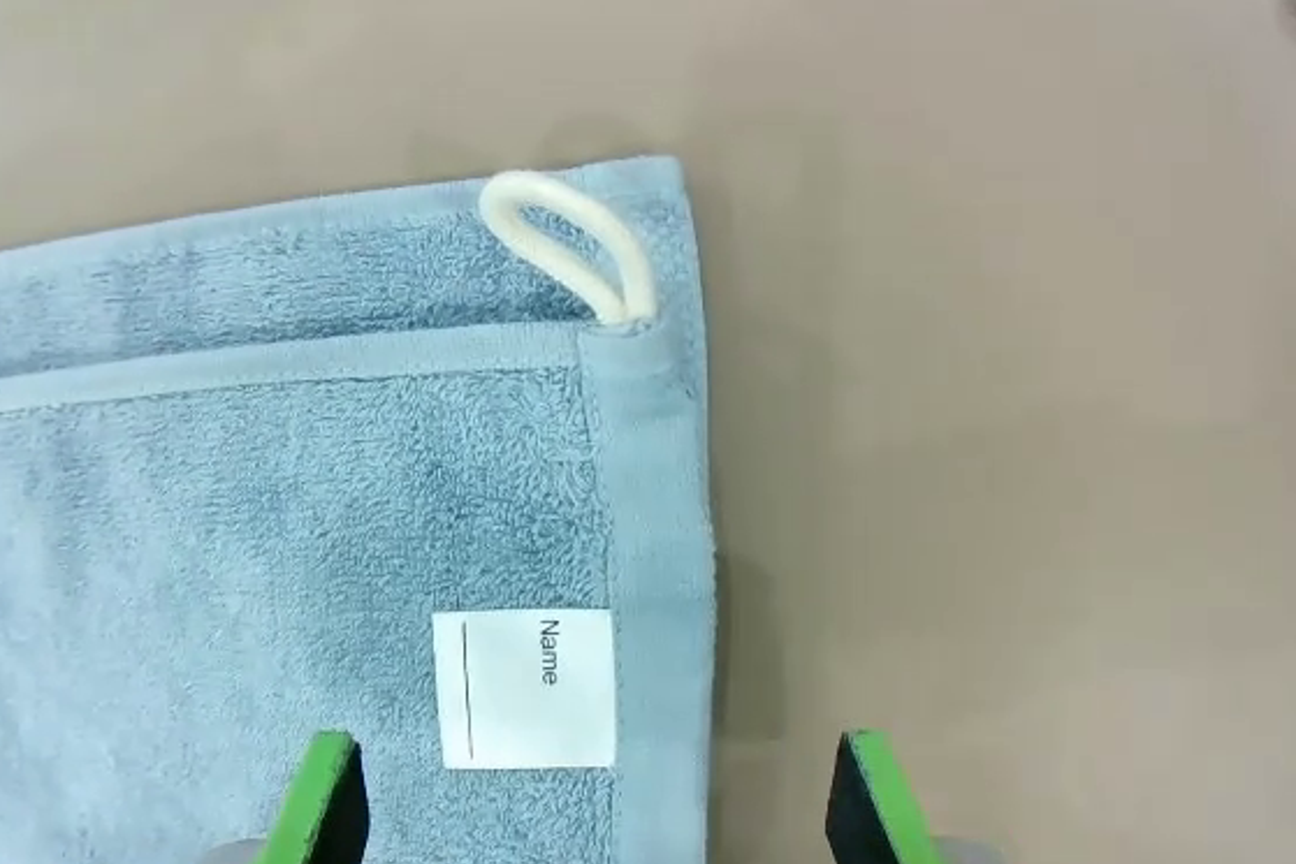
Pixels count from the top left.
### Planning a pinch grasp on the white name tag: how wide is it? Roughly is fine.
Best guess: 4 centimeters.

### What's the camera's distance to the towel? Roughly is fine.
Estimated at 17 centimeters.

